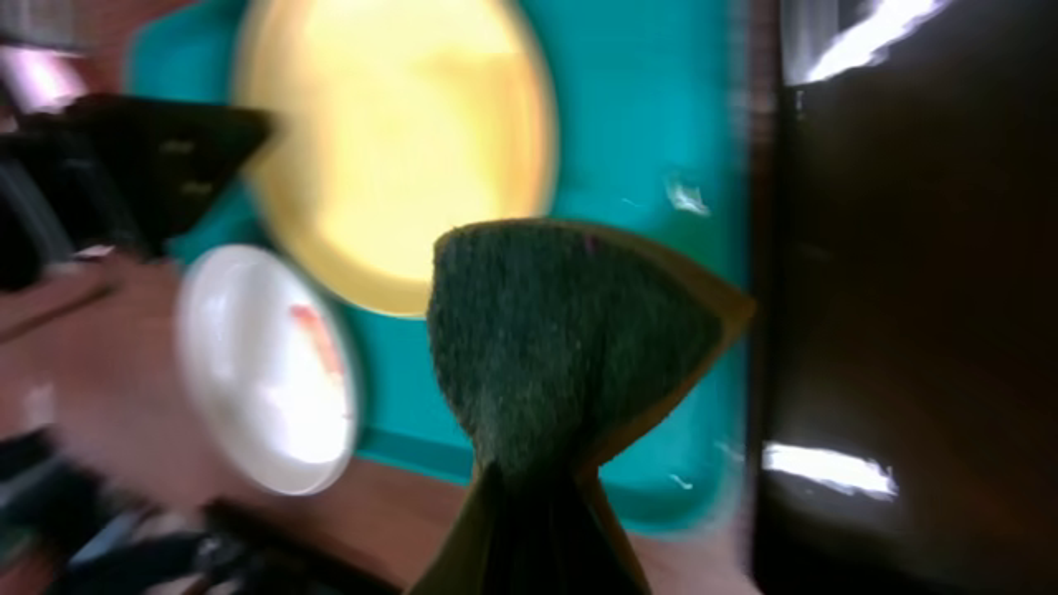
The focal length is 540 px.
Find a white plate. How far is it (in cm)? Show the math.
Position in the image: (270, 380)
Edges: (210, 254), (326, 486)
Apparent size = sqrt((326 - 210)^2 + (486 - 254)^2) = 259 px
Actual size ≈ 18.7 cm
Distance from the camera = focal length * actual size / apparent size = 540 * 18.7 / 259 = 39.0 cm
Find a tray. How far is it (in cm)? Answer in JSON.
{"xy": [637, 52], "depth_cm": 22.1}
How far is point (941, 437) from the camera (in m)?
0.21
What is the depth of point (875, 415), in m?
0.22
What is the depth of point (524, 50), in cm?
24.3
